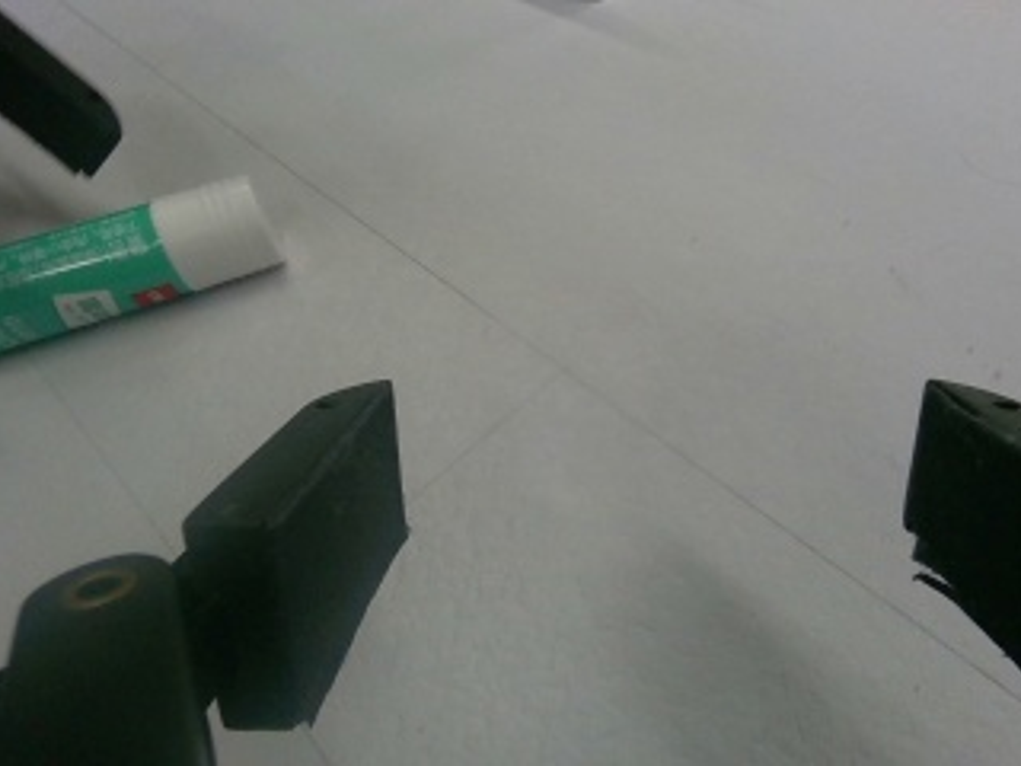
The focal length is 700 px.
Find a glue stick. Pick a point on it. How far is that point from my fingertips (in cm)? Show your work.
Where the fingertips would meet: at (647, 422), depth ≈ 11.2 cm
Glue stick: at (27, 292), depth ≈ 17.0 cm
Forward = object depth - fingertip depth = 17.0 - 11.2 = 5.8 cm
Right of the fingertips ≈ -14.9 cm
Down from the fingertips ≈ -2.9 cm
Total distance = sqrt(forward^2 + right^2 + down^2) = sqrt(5.8^2 + (-14.9)^2 + (-2.9)^2) = 16.2 cm
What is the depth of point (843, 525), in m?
0.149
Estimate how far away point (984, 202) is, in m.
0.211
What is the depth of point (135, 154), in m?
0.240
